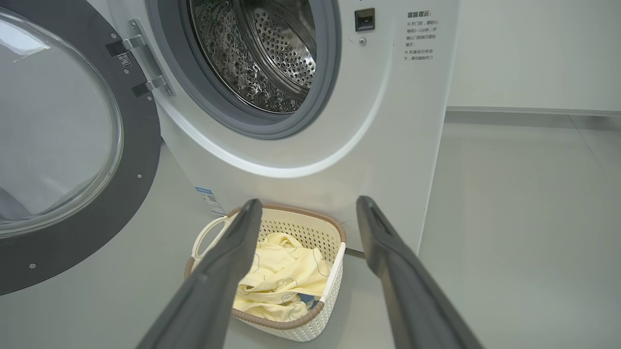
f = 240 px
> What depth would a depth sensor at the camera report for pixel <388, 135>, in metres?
0.329
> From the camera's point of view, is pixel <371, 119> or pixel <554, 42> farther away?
pixel <554, 42>
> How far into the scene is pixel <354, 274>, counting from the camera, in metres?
0.546
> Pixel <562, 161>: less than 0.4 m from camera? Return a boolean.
False
